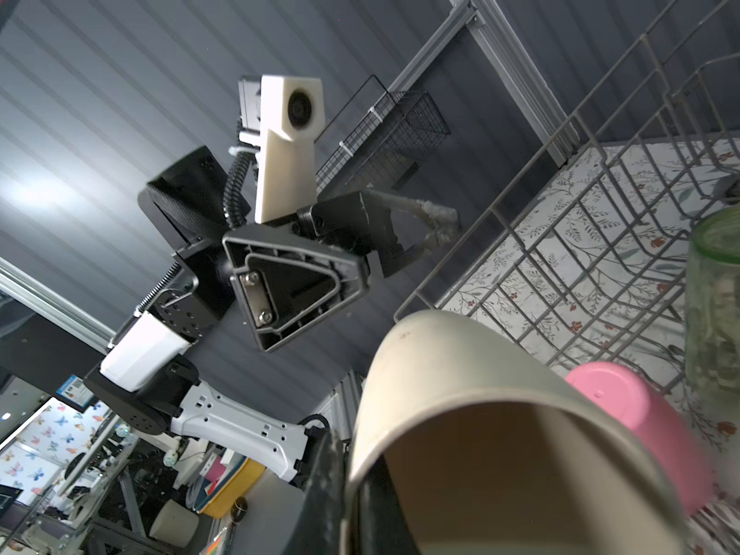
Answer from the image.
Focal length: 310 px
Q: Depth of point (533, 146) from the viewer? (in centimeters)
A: 76.1 centimeters
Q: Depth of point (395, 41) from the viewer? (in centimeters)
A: 63.0 centimeters
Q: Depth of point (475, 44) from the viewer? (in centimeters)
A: 66.3 centimeters
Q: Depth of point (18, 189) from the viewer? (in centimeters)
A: 56.3 centimeters
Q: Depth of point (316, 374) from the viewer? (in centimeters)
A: 81.7 centimeters
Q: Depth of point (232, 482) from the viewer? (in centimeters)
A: 82.3 centimeters
